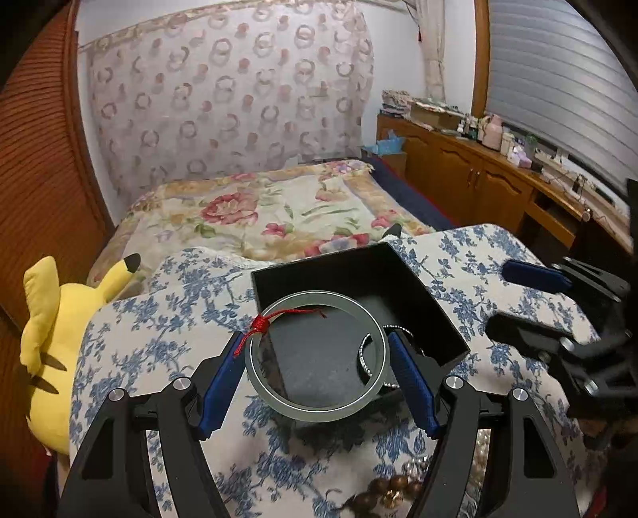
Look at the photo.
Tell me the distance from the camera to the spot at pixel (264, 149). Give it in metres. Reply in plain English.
In this image, the depth of the spot at pixel (264, 149) is roughly 1.791 m.
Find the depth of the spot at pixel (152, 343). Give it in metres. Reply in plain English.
From the viewpoint of this photo, the spot at pixel (152, 343) is 0.202 m away.
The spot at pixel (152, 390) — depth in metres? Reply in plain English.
From the lens, the spot at pixel (152, 390) is about 0.166 m away.
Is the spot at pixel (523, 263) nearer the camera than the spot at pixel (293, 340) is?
Yes
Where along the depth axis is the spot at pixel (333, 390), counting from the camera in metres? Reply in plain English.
The spot at pixel (333, 390) is at a depth of 0.174 m.
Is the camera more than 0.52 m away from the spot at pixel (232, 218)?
Yes
